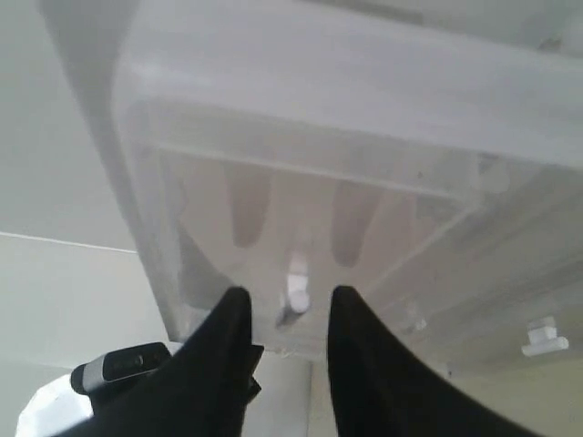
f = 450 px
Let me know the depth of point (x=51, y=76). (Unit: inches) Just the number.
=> 20.7
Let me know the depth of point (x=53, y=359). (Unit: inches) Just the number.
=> 34.1
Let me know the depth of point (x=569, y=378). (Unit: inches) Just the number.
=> 10.1
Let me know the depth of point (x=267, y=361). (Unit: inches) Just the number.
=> 36.5
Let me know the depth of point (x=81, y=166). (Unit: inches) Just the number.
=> 27.4
